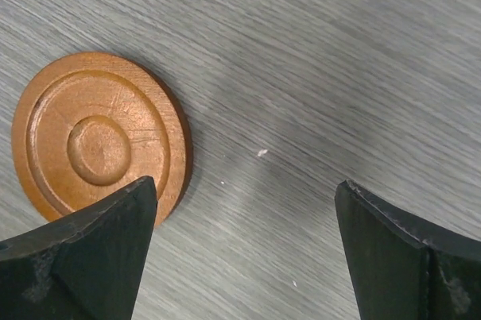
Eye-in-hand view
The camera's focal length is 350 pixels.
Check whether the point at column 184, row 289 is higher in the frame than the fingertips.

No.

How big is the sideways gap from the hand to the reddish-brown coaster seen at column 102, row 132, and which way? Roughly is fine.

Approximately 8 cm to the left.

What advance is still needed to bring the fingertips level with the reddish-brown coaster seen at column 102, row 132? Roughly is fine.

5 cm along the approach axis.

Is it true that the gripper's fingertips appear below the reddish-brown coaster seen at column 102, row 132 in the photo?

Yes.

